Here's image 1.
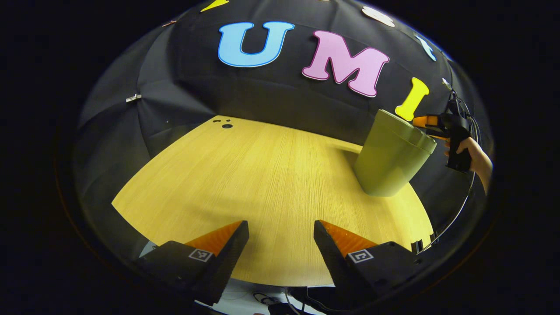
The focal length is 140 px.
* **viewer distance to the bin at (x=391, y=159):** 31.3 cm
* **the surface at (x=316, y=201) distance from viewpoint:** 36.8 cm
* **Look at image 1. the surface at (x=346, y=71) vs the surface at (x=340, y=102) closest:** the surface at (x=346, y=71)
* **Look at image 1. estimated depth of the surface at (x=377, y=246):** 6.6 cm
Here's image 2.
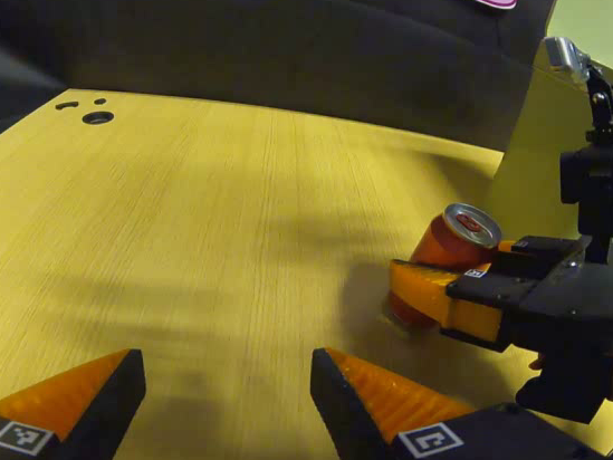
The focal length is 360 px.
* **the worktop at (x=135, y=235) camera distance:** 31.7 cm
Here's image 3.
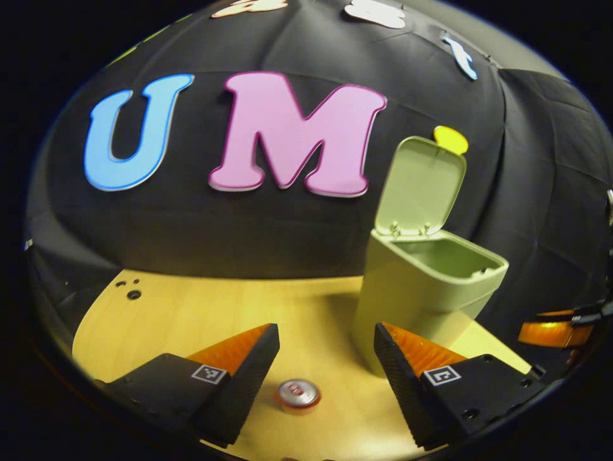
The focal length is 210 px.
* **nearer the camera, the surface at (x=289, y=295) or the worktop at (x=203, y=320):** the worktop at (x=203, y=320)
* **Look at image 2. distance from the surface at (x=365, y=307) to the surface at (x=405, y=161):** 34.6 cm
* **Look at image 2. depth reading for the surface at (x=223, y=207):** 38.3 cm
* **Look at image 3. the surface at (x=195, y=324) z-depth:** 39.0 cm
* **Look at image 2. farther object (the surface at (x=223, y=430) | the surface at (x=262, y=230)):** the surface at (x=262, y=230)
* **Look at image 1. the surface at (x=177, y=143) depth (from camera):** 45.3 cm
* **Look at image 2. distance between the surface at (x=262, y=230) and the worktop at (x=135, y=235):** 13.0 cm
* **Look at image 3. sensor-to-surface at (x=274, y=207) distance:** 46.3 cm
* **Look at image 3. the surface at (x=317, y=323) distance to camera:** 45.4 cm
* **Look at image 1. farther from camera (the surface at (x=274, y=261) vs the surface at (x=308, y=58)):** the surface at (x=308, y=58)
